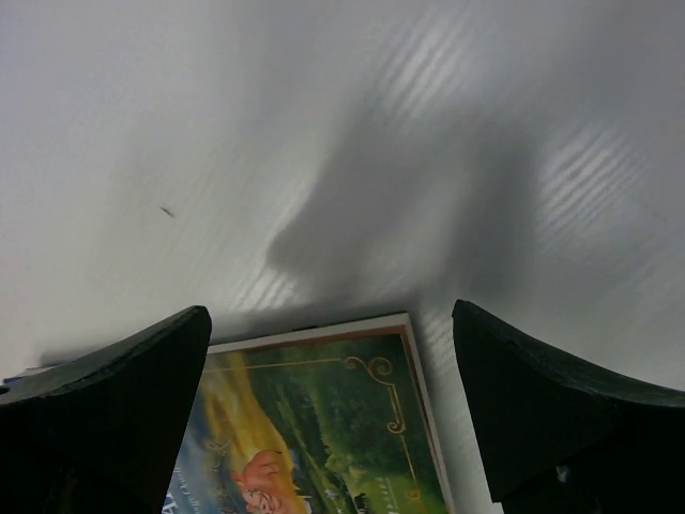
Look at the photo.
Q: Would you say the spot at (492,141) or the spot at (165,351) is farther from the camera?
A: the spot at (492,141)
Q: From where the camera stands, is the spot at (314,339) or the spot at (597,140) closer?
A: the spot at (597,140)
Q: Roughly how far is the spot at (165,351) from the spot at (314,339) in the actual scene? No need to be exact.
A: 0.06 m
Q: Depth estimate for the spot at (311,352), please. No need to be exact.
A: 0.16 m
Q: Quick sanity check: the spot at (64,70) more than 0.1 m out from the camera?
A: yes
Q: Quick one: depth of the spot at (442,305)? No need to be exact.
A: 0.16 m
Q: need distance the spot at (597,140) to the spot at (64,70)
No need to be exact.
A: 0.20 m
